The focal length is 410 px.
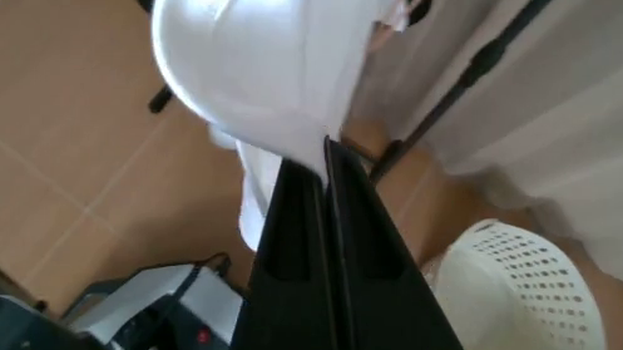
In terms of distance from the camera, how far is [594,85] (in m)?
0.75

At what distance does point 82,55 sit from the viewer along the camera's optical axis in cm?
140.3

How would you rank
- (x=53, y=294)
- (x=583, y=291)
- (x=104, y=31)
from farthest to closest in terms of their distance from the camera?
(x=104, y=31) → (x=53, y=294) → (x=583, y=291)

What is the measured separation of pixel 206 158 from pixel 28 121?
605 millimetres

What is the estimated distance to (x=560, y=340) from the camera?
1.08m

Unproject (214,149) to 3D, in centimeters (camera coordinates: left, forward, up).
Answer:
(32.6, 136.5, 8.5)

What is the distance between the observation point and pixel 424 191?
4.565 ft

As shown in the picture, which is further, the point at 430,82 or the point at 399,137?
the point at 399,137

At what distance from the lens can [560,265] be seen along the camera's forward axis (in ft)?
3.51

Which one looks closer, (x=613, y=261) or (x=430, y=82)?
(x=430, y=82)

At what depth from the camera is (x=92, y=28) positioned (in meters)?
1.44

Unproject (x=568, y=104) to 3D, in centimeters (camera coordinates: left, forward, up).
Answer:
(-50.8, 83.3, 13.9)

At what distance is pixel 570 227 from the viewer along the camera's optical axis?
1294 millimetres

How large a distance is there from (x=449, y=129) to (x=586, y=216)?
17.40 inches

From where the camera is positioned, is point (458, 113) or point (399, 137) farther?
point (399, 137)

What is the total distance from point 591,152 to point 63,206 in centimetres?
143.7

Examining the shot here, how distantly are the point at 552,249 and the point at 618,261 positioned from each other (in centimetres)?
40.9

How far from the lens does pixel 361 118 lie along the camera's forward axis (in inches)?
56.62

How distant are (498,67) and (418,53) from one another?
20.1 centimetres

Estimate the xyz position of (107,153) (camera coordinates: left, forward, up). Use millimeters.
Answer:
(676, 1314, 71)

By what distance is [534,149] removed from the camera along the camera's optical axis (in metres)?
1.09

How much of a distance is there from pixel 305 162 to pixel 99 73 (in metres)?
1.52

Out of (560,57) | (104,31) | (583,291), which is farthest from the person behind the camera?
(104,31)
